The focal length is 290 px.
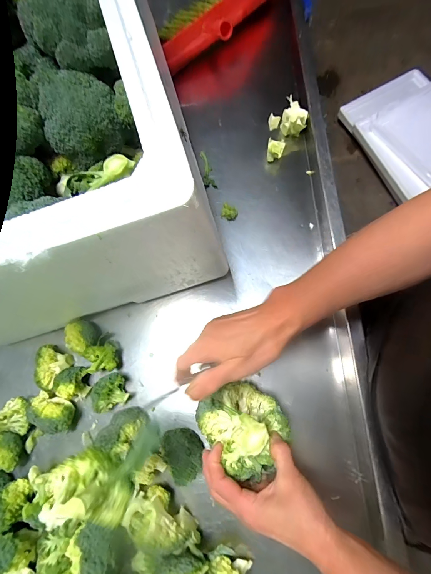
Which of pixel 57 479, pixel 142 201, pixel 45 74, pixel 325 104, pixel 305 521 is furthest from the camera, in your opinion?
pixel 325 104

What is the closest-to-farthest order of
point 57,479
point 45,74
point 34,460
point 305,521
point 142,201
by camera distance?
point 142,201 → point 57,479 → point 305,521 → point 45,74 → point 34,460

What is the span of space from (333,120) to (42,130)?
4.584 feet

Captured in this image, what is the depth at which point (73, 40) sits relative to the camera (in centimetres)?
34.1

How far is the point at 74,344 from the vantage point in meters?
0.438

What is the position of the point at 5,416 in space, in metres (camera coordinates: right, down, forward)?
(-0.307, 0.190, 0.424)

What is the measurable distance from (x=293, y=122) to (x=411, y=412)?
0.468 metres

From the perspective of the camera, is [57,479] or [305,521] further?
[305,521]

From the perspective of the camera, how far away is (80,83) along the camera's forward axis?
1.163 ft

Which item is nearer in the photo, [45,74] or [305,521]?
[305,521]

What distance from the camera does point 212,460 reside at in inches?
12.82

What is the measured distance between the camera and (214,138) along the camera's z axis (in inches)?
21.83

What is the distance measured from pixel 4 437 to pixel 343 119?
5.354ft

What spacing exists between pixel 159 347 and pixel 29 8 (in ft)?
1.493

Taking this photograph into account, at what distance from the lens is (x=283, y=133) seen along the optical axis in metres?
0.535

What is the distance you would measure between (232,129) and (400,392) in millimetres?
513

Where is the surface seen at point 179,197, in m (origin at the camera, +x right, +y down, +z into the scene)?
(-0.026, -0.066, 0.215)

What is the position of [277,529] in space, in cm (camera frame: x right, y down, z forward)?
(6.2, 24.0, 28.7)

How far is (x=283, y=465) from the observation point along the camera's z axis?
0.306 m

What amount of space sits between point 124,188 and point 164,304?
0.275 metres

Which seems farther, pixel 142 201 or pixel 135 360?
pixel 135 360

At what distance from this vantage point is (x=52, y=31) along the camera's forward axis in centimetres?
33.4

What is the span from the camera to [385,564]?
26.4cm
